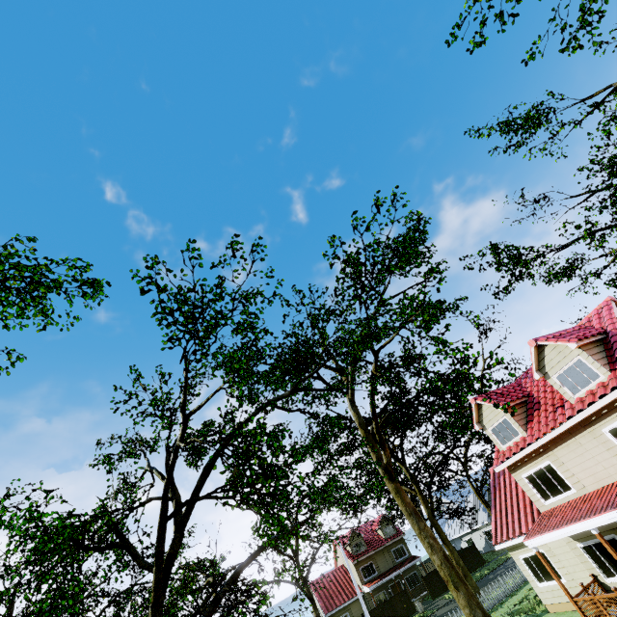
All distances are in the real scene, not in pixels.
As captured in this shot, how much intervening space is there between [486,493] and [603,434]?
4005cm

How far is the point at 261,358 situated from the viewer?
6.77 metres

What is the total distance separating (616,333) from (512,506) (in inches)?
469

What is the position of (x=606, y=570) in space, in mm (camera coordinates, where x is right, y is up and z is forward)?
(12445, -10917, 12867)

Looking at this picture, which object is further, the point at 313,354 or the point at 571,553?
the point at 313,354

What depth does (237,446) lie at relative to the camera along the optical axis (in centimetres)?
686

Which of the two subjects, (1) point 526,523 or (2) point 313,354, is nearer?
(1) point 526,523

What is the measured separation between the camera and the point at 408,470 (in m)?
30.5

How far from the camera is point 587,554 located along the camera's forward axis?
13414 mm

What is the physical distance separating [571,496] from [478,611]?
9695mm

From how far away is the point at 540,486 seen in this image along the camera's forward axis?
48.8 feet

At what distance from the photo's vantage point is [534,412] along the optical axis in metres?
15.4

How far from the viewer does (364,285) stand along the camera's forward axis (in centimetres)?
1941

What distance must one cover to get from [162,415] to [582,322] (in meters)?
19.4

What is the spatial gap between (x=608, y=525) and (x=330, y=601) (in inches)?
1469

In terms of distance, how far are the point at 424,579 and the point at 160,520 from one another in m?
41.1

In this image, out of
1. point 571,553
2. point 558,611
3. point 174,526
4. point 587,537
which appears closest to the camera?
point 174,526

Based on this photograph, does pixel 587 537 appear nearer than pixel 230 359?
No

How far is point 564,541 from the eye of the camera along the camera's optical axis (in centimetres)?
1418

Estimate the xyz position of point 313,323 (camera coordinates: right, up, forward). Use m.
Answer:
(0.44, -1.23, 25.42)

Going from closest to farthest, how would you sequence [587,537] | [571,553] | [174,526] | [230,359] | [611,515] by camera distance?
[230,359], [174,526], [611,515], [587,537], [571,553]

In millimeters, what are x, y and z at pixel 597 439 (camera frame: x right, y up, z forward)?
(11677, -5283, 12477)

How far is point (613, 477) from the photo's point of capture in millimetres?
12164
